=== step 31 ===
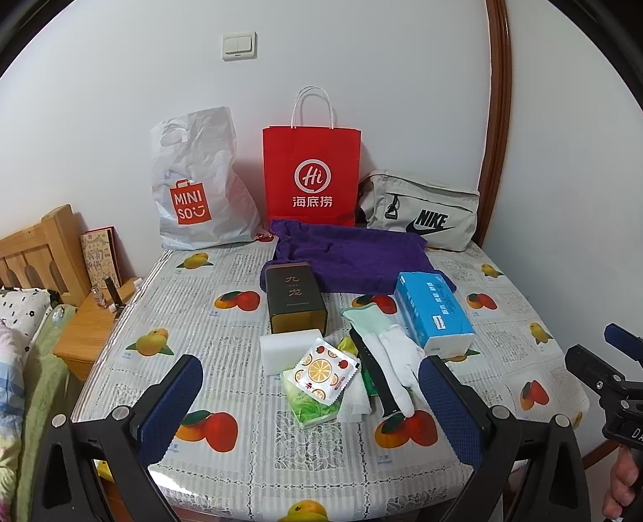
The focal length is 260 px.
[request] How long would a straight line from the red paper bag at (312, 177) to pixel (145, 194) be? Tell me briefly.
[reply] About 520 millimeters.
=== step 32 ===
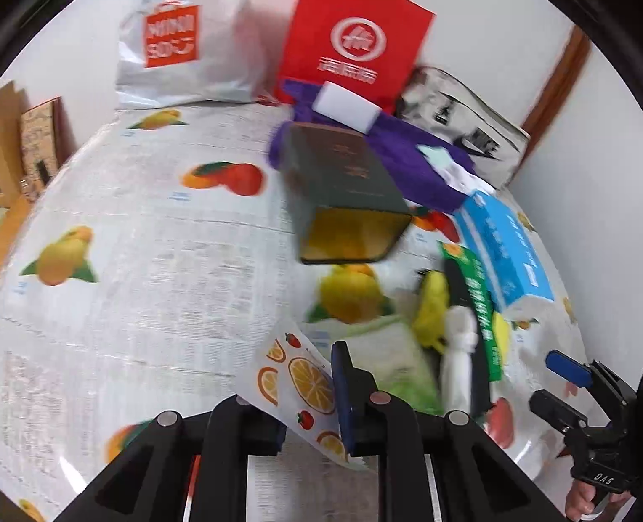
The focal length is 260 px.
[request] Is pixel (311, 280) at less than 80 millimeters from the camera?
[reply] No
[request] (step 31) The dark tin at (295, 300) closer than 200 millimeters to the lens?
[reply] No
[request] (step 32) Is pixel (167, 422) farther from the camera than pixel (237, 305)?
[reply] No
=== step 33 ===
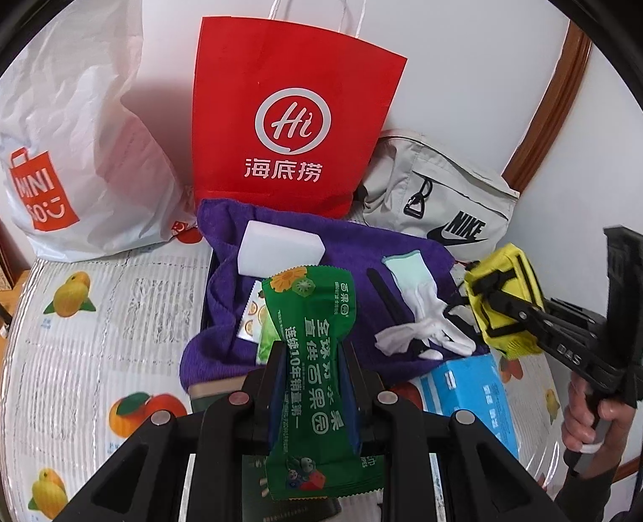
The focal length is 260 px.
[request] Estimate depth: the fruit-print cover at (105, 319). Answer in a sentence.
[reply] The depth is 202 millimeters.
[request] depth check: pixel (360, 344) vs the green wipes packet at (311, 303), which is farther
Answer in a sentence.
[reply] Pixel (360, 344), it's more distant.
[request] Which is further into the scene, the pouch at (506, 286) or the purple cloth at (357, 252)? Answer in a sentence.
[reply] The purple cloth is further.
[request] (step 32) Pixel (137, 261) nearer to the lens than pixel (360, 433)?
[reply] No
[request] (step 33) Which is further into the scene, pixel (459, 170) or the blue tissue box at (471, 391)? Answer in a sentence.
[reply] That would be pixel (459, 170).
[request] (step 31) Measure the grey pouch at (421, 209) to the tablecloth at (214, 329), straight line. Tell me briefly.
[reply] ~549 millimeters
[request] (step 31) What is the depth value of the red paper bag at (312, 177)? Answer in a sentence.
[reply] That's 596 millimeters.
